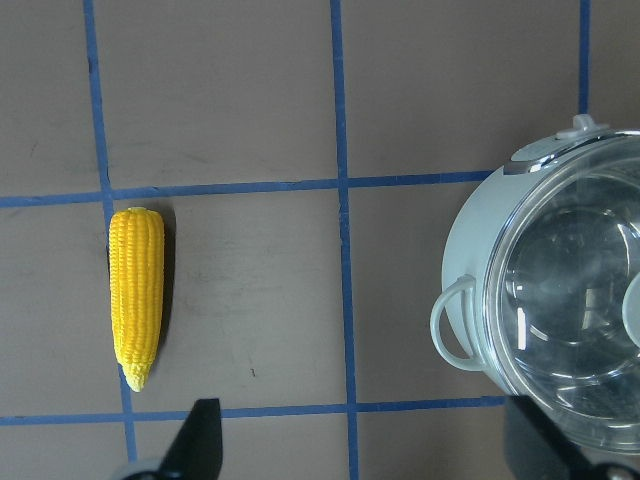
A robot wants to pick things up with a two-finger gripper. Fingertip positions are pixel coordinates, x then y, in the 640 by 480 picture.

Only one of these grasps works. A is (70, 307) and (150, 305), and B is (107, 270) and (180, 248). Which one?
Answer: B

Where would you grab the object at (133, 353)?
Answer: [[104, 286], [181, 287]]

